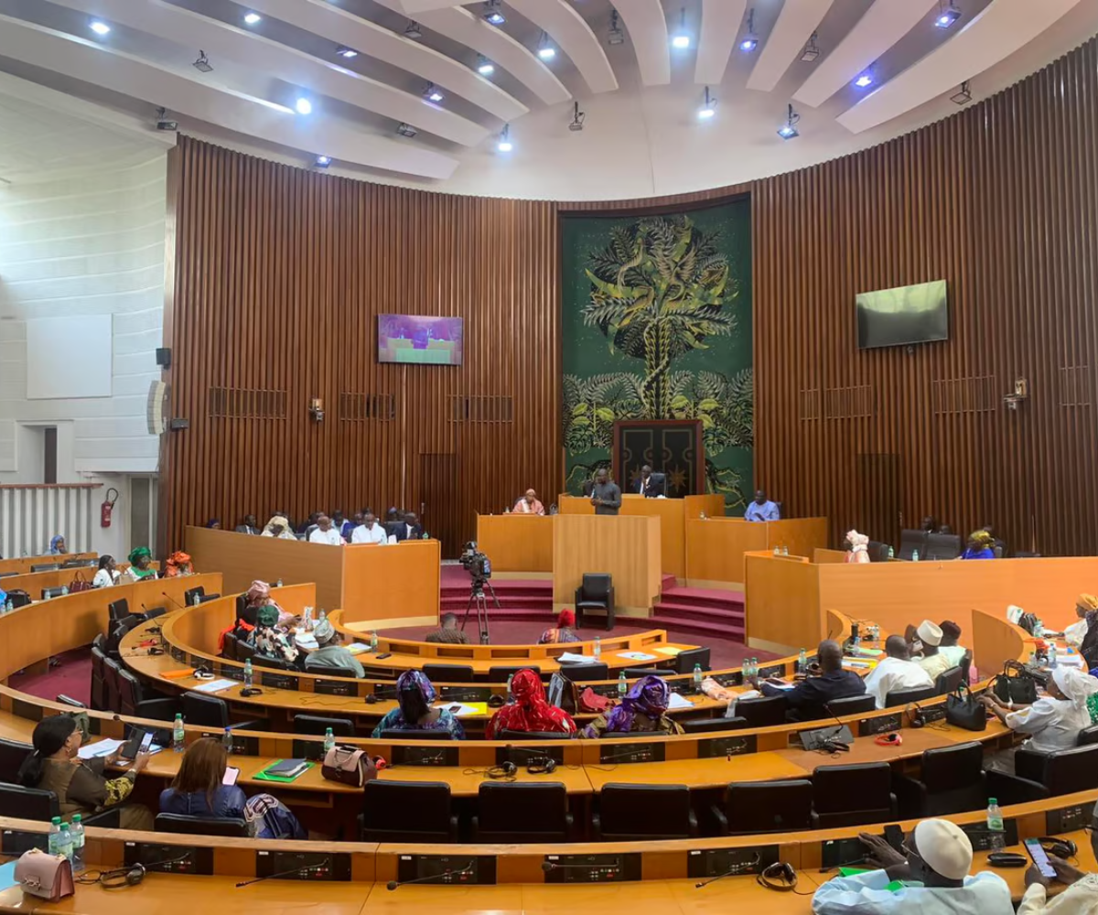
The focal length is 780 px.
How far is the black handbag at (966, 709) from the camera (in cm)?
455.5
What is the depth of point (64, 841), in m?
2.846
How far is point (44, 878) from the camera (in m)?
2.641
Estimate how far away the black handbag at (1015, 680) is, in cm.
470.1
